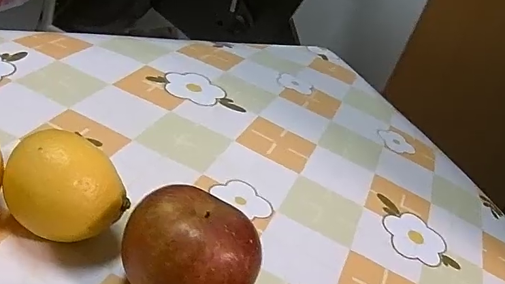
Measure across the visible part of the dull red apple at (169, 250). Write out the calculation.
Real size ~ 6.4 cm
Edge pixels: (124, 232), (254, 283)
Size in the image = sqrt((254 - 124)**2 + (283 - 232)**2) = 140 px
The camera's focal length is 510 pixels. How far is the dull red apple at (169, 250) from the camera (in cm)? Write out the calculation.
Depth = focal length * real size / size in the image = 510 * 6.4 / 140 = 23.3 cm
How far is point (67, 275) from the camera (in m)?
0.254
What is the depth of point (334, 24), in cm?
136.8
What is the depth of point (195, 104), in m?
0.418
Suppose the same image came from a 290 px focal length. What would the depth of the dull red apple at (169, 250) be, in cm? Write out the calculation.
Depth = focal length * real size / size in the image = 290 * 6.4 / 140 = 13.3 cm
